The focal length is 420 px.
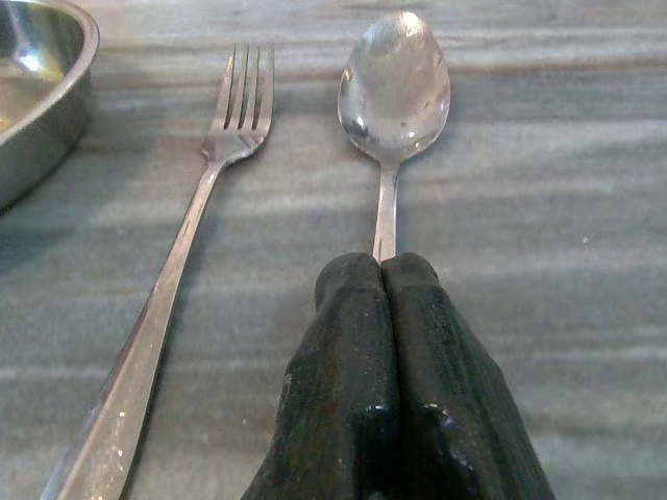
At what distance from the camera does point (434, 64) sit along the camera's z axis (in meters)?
0.16

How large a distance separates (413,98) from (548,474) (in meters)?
0.12

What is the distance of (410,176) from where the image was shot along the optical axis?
0.14 m

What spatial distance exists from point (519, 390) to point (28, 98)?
200 millimetres

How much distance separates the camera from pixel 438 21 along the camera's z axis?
20.7 cm

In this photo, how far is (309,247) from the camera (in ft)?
0.40

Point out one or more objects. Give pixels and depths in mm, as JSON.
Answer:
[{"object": "fork", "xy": [205, 189], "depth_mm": 134}, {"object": "spoon", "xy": [393, 88], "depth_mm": 155}]

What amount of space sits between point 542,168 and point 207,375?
0.12 m

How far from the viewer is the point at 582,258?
0.11 m

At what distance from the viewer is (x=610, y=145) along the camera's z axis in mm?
141

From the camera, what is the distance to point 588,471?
0.08 m

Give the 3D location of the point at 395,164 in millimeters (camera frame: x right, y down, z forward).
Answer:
(22, -26, 141)

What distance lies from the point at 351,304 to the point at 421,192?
0.230 ft

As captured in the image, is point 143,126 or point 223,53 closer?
point 143,126

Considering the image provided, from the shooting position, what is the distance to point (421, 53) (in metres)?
0.16

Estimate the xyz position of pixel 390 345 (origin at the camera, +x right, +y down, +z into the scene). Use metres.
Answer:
(0.009, 0.016, 0.066)

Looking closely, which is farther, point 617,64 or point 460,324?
point 617,64

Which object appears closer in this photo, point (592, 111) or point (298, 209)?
point (298, 209)
